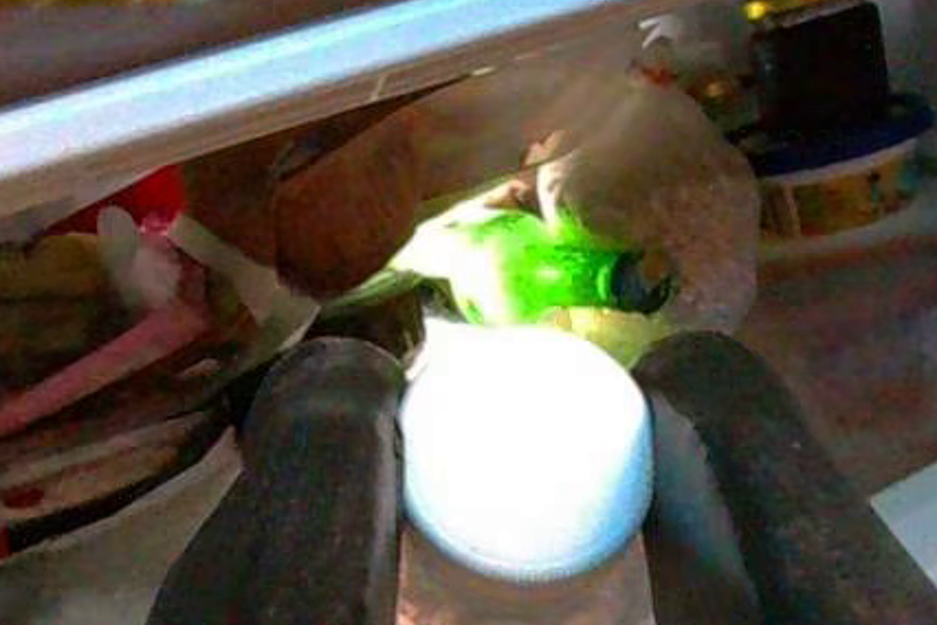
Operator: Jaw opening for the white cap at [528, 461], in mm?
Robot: 23 mm
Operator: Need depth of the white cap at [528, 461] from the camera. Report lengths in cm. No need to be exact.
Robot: 9 cm
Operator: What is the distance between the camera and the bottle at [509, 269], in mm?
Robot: 451 mm
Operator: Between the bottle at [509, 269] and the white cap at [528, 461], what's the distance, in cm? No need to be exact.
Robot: 37 cm
